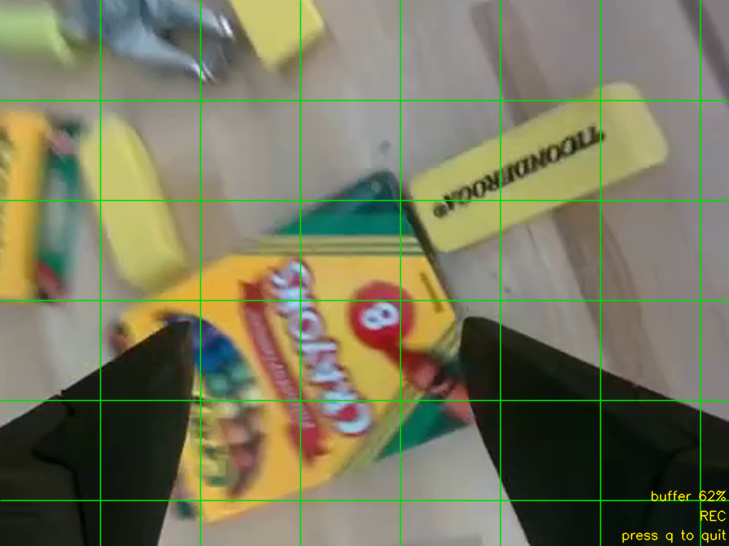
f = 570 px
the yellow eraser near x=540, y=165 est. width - 2.2 cm
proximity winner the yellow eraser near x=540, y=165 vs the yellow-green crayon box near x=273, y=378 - The yellow eraser
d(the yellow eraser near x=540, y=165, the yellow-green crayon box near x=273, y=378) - 9.0 cm
